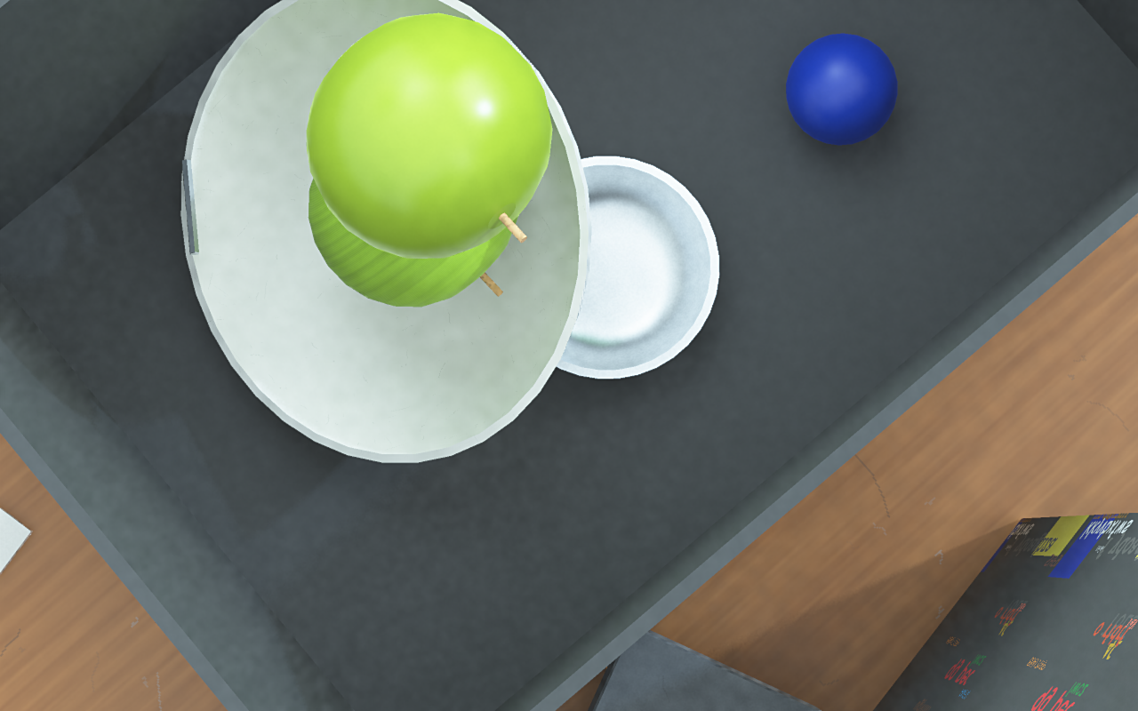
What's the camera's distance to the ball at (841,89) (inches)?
Measured from the camera, the ball at (841,89) is 28.0 in away.

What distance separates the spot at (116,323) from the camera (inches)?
The camera is separated from the spot at (116,323) by 29.3 in.

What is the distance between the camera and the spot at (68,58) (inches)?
Relative to the camera, the spot at (68,58) sits at a depth of 25.8 in.

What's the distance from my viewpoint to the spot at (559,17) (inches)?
Along the camera's viewing axis, the spot at (559,17) is 29.7 in out.

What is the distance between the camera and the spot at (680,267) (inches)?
The distance between the lens and the spot at (680,267) is 29.1 in.

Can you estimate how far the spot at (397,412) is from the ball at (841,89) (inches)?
The vector from the ball at (841,89) to the spot at (397,412) has a length of 7.6 in.

